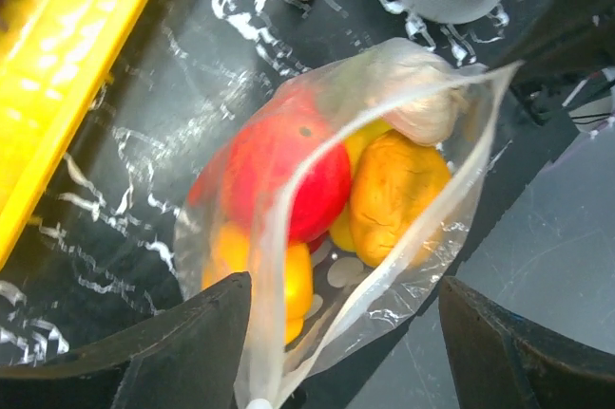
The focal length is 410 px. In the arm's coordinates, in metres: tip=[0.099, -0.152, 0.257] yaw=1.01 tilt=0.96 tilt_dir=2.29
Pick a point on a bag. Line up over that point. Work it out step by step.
Bag: pixel (330, 208)
Where the gripper would land: (287, 266)
Gap right in the picture ≈ 0.023 m
Gap up in the picture ≈ 0.033 m
Picture right, in the arm's axes = (cos(yaw), sin(yaw)) = (cos(1.01), sin(1.01)) = (0.532, 0.847)
Picture up, in the arm's axes = (-sin(yaw), cos(yaw)) = (-0.847, 0.532)
Move = gap right × picture right + gap up × picture up = 0.023 × (0.532, 0.847) + 0.033 × (-0.847, 0.532) = (-0.016, 0.037) m
Target = tip + move = (0.099, -0.152) + (-0.016, 0.037) = (0.083, -0.115) m
Distance to move = √((-0.016)² + 0.037²) = 0.040 m
Lined up before the move (within 0.02 m)? 0.040 ≥ 0.02, so no
